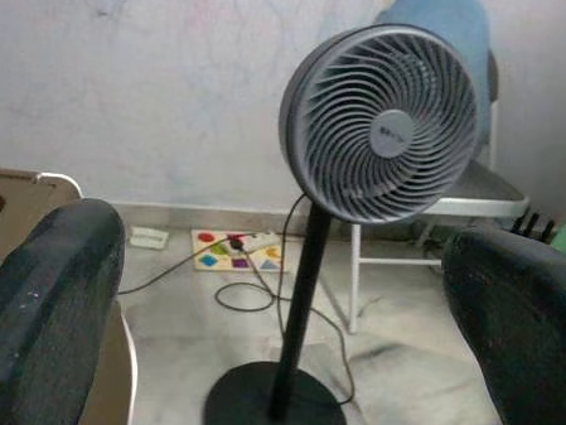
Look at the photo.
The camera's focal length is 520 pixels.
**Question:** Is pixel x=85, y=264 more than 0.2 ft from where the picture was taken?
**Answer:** yep

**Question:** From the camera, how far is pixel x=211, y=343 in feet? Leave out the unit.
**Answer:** 3.8

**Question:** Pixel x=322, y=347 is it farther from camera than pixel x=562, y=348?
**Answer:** yep

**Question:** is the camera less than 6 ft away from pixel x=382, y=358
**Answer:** yep

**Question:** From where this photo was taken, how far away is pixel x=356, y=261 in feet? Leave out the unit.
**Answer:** 4.2

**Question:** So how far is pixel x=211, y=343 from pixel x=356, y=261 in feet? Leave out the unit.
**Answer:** 1.3

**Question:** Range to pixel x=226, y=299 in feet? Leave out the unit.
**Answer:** 4.3

